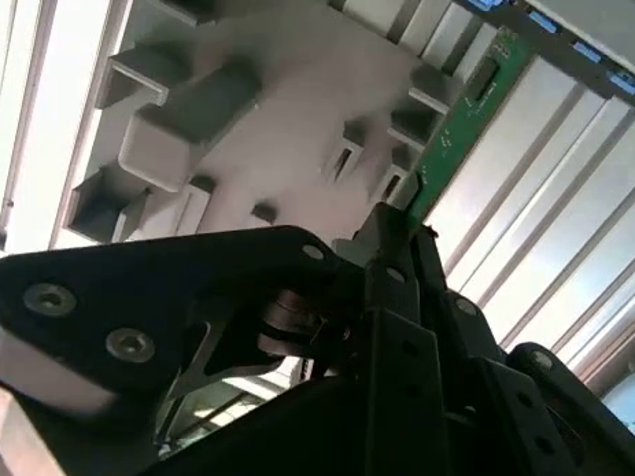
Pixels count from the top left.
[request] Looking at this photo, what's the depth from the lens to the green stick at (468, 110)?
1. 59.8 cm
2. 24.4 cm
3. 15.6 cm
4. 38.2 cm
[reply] 3. 15.6 cm
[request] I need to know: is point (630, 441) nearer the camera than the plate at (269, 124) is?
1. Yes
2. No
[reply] 1. Yes
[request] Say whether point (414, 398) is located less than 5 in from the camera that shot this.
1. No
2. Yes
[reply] 2. Yes
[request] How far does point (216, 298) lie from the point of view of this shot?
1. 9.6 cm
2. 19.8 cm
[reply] 1. 9.6 cm
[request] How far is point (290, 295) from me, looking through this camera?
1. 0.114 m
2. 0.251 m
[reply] 1. 0.114 m
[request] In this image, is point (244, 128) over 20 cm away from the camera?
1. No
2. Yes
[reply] 2. Yes
